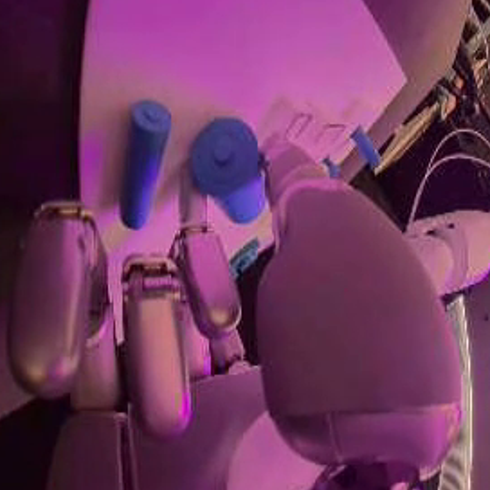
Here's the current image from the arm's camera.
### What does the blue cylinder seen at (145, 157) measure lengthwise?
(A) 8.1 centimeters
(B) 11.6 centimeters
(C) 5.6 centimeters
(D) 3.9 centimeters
C

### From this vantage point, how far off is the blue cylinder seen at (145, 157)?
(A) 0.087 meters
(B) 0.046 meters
A

